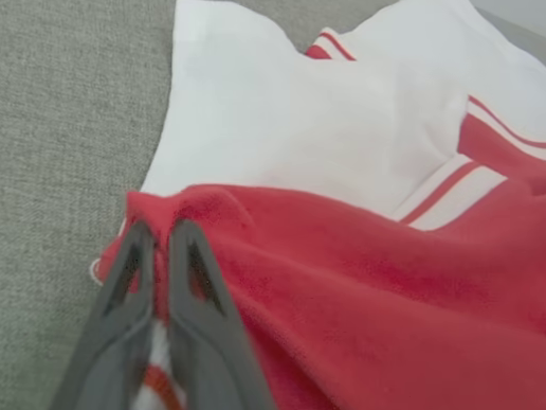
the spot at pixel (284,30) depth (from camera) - 24.8 centimeters
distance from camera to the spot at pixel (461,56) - 28.7 centimeters
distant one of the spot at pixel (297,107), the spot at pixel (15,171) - the spot at pixel (297,107)
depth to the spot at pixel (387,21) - 28.5 centimeters
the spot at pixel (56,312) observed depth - 11.9 centimeters
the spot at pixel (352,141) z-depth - 20.4 centimeters
